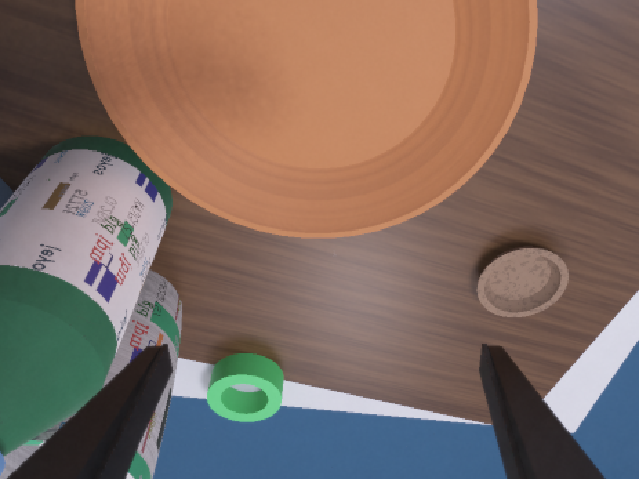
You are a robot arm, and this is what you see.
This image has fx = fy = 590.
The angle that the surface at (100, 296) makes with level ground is 90°.
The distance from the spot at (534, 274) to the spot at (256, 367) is 193 millimetres.
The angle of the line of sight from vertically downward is 37°.
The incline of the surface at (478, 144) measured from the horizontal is 34°.
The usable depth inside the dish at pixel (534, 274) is 7 millimetres.
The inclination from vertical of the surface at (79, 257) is 0°.
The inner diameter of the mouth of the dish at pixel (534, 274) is 47 millimetres.
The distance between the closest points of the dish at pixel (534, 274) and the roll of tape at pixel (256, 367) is 148 millimetres.
